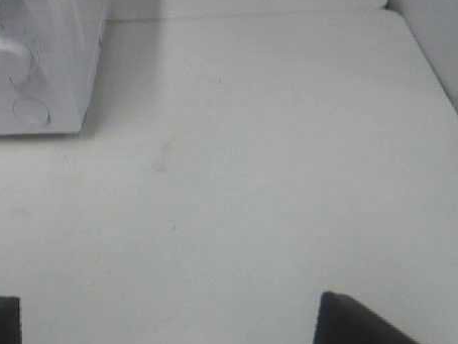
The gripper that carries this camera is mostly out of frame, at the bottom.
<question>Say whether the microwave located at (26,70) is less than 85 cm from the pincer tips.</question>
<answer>yes</answer>
